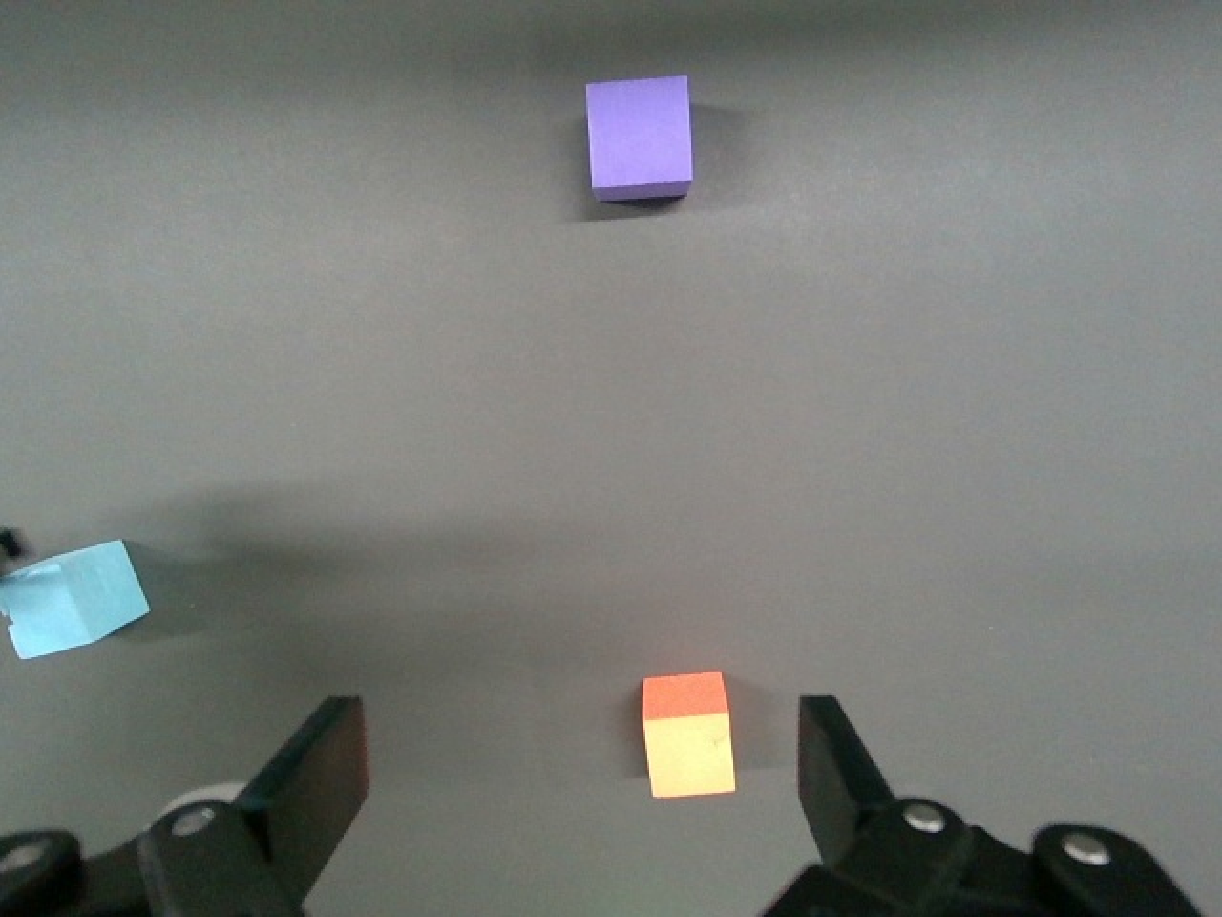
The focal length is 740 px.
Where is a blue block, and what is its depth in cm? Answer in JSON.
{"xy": [73, 595], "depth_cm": 52.3}
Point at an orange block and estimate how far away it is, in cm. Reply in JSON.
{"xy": [688, 732], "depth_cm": 52.0}
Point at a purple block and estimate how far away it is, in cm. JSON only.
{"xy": [638, 134], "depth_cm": 43.8}
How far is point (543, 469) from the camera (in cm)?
54.6
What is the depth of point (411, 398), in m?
0.540
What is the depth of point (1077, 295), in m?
0.504
